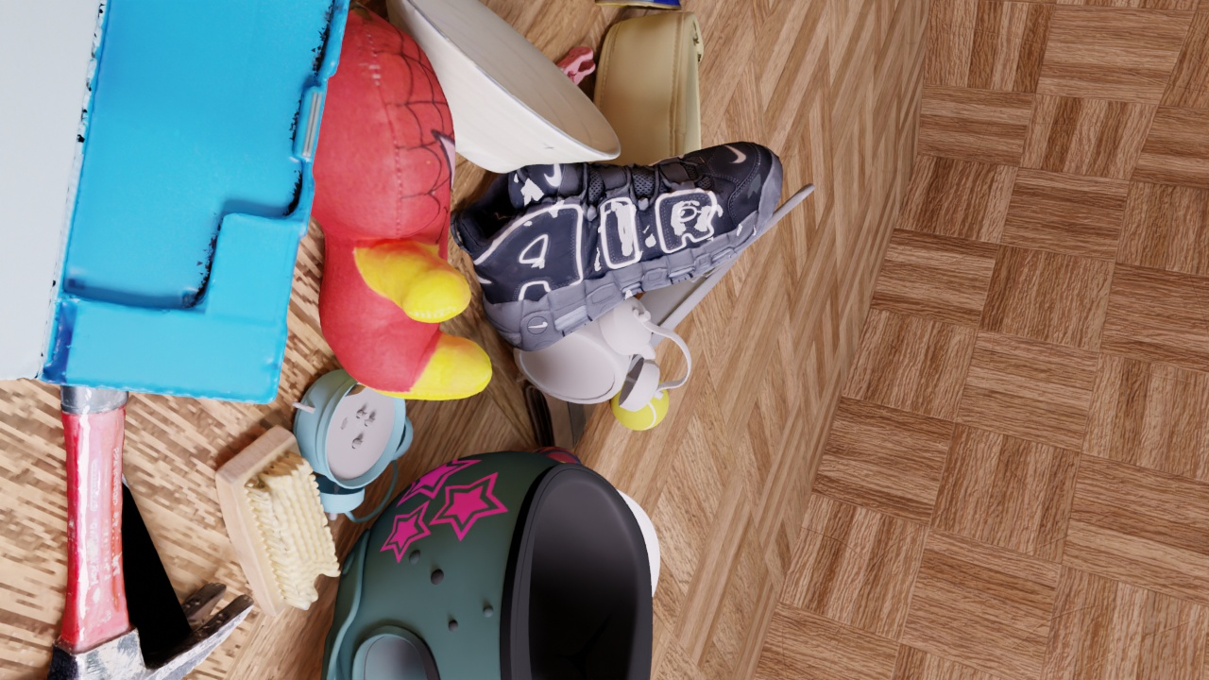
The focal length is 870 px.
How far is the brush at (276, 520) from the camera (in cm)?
51.3
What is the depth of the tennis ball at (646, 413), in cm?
97.3
